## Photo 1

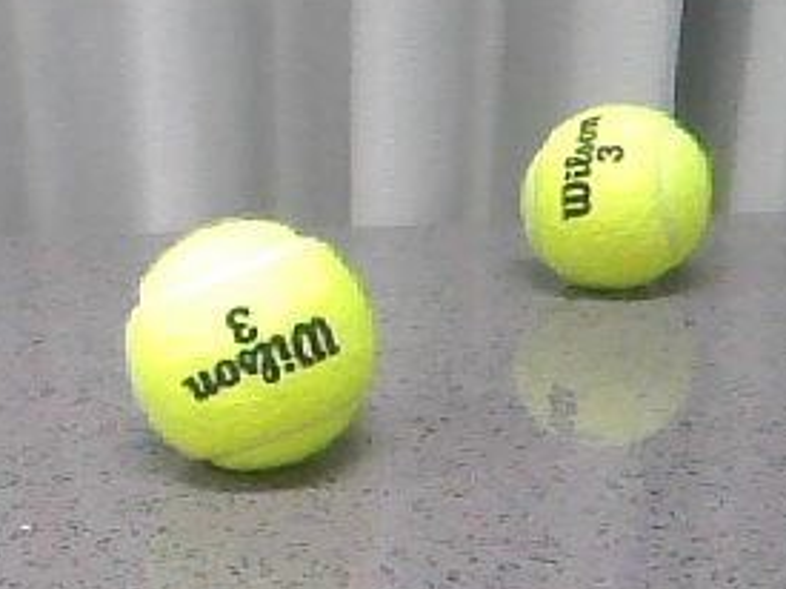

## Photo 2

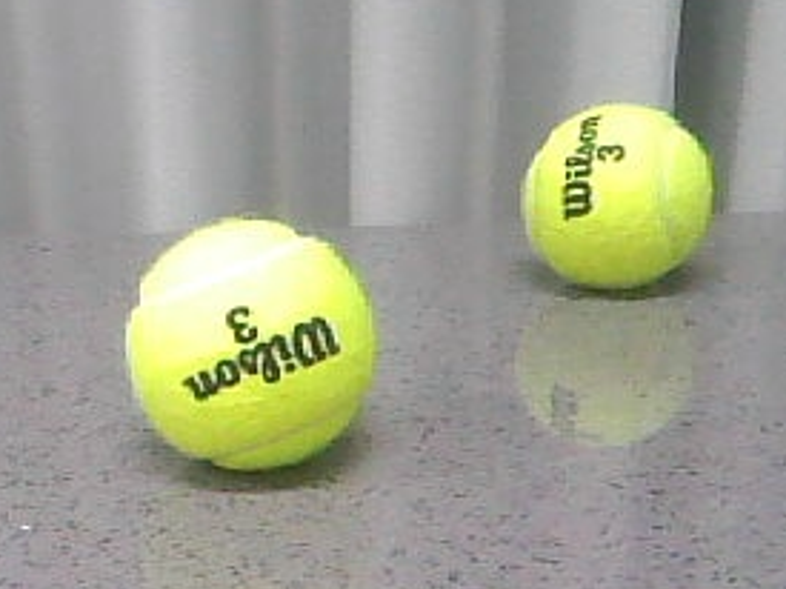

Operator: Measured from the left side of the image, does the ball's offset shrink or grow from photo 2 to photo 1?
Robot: shrink
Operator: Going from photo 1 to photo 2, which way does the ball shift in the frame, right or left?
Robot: right
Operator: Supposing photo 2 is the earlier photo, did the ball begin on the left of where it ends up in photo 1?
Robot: no
